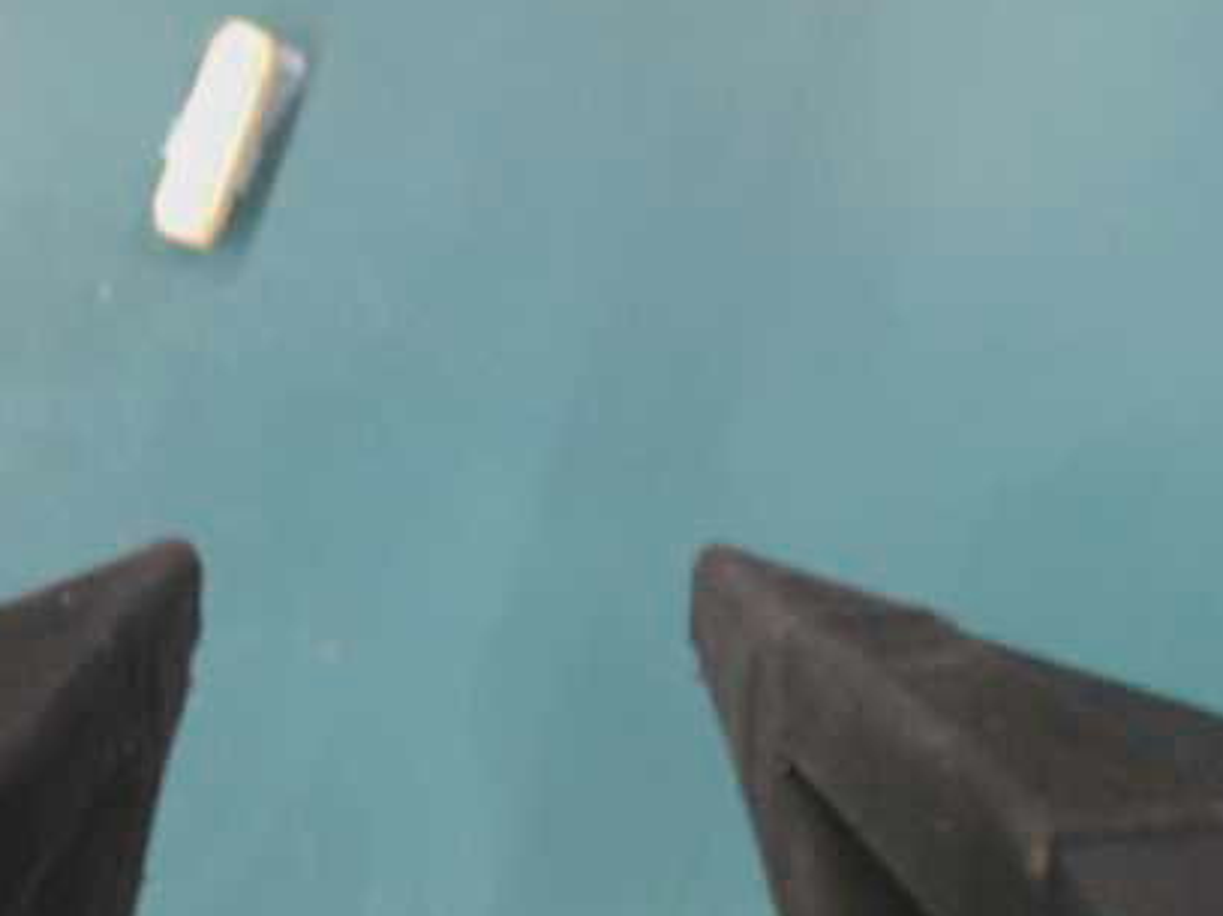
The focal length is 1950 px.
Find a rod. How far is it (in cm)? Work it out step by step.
Location: (214, 133)
Opposite edges: (183, 250), (273, 27)
Size in the image = √((273 - 183)² + (250 - 27)²) = 240 px
Physical size ≈ 2.5 cm
Depth = focal length × physical size / size in the image = 1950 × 2.5 / 240 = 20.3 cm
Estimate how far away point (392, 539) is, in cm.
21.3
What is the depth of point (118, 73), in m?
0.211
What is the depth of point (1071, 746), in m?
0.095
